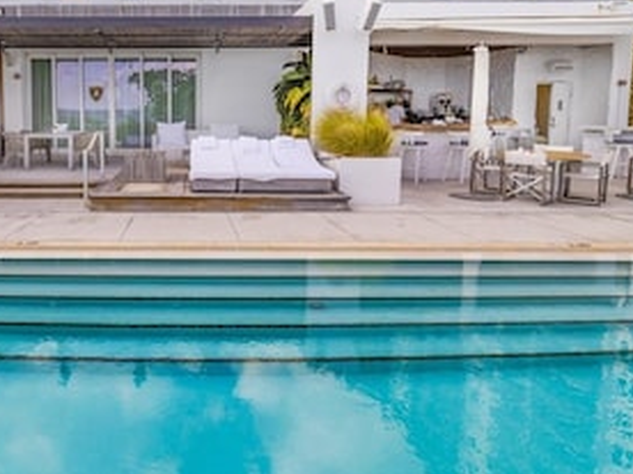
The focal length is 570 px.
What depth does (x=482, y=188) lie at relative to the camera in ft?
34.7

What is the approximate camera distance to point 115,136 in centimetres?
1260

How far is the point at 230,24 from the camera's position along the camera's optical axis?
31.8 feet

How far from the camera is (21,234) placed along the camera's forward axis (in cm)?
614

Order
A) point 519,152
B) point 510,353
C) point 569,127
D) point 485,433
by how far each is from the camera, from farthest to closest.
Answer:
point 569,127
point 519,152
point 510,353
point 485,433

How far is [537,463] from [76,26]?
8.99 m

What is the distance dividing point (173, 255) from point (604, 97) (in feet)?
45.4

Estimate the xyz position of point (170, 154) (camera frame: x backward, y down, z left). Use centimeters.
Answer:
(-1043, -156, 279)

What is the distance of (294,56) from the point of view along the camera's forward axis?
521 inches

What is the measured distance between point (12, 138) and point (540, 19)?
34.9 feet

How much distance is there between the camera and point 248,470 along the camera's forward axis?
141 inches

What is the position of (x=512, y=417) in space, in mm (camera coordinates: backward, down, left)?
(-4452, 1177, -1226)

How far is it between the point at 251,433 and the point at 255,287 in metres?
1.87

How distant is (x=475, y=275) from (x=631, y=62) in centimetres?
1169

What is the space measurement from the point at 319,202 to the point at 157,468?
532cm

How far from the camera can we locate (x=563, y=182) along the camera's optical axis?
10.3m

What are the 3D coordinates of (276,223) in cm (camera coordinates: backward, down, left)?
(-741, -20, 58)

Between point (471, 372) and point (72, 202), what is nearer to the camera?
point (471, 372)

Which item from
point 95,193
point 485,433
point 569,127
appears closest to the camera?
point 485,433

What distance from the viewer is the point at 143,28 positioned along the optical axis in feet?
33.2

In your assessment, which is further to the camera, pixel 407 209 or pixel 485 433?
pixel 407 209

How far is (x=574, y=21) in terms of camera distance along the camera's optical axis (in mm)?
11450

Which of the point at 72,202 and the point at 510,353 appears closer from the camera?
the point at 510,353
